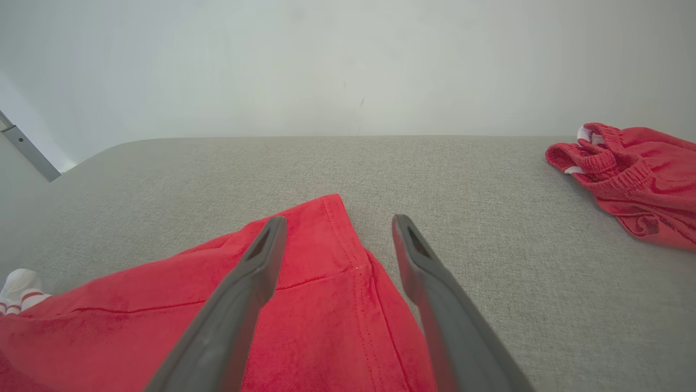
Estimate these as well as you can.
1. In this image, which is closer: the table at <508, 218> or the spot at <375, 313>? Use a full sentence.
In the depth comparison of the table at <508, 218> and the spot at <375, 313>, the closer one is the spot at <375, 313>.
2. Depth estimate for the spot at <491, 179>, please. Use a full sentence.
The distance from the camera to the spot at <491, 179> is 28.7 centimetres.
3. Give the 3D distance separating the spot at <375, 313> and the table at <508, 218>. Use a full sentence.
The Euclidean distance from the spot at <375, 313> to the table at <508, 218> measures 15.6 centimetres.
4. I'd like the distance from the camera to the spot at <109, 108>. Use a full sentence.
From the lens, the spot at <109, 108> is about 70.7 centimetres away.
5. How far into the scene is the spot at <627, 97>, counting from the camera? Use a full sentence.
The distance between the camera and the spot at <627, 97> comes out to 41.2 centimetres.
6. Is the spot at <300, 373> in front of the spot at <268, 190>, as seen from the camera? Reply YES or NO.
YES
